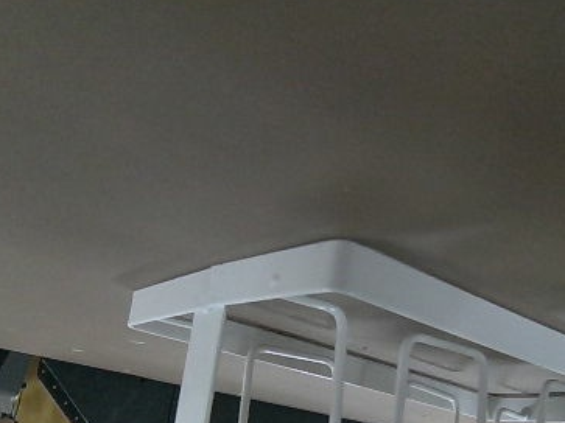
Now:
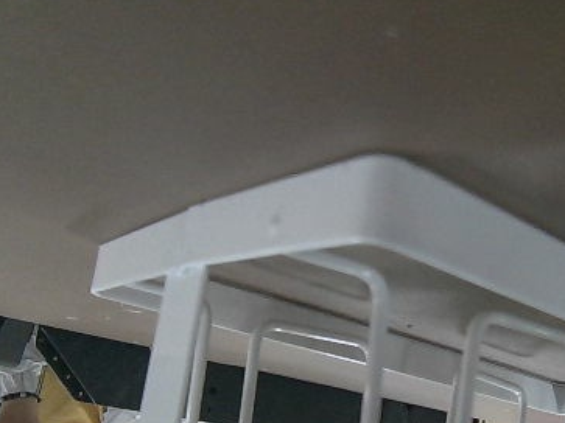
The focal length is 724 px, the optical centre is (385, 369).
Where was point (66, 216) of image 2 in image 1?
[115, 271]
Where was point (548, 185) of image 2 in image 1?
[441, 256]
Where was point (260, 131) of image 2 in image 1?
[269, 226]
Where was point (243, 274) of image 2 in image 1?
[247, 312]
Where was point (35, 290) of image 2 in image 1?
[56, 325]
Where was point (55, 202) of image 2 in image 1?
[112, 262]
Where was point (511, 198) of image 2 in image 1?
[421, 262]
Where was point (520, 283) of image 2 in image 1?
[431, 314]
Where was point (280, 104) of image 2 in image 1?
[283, 214]
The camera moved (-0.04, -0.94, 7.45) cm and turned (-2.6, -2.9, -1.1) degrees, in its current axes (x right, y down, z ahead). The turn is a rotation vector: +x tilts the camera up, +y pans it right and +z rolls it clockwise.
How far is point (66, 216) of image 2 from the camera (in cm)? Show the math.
Match in image 1: (115, 271)
Lens distortion: small
With the camera's turn undone = (115, 271) rotated by (2.6, 2.9, 1.1) degrees = (156, 235)
Shift in x = 156 - 66 = 90 px
Pixels from centre = 156 - 385 = -229 px
Depth = (focal length · move right - pixels from centre · move ahead) / shift = (724 · (-0.04) - (-229) · 7.45) / 90 = (-28.96 - (-1706.05)) / 90 = 1677.09 / 90 = 18.6 cm
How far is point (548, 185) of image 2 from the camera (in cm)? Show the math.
Match in image 1: (441, 256)
Lens distortion: small
With the camera's turn undone = (441, 256) rotated by (2.6, 2.9, 1.1) degrees = (481, 223)
Shift in x = 481 - 548 = -67 px
Pixels from centre = 481 - 385 = 96 px
Depth = (focal length · move right - pixels from centre · move ahead) / shift = (724 · (-0.04) - 96 · 7.45) / (-67) = (-28.96 - 715.2) / (-67) = -744.16 / (-67) = 11.1 cm
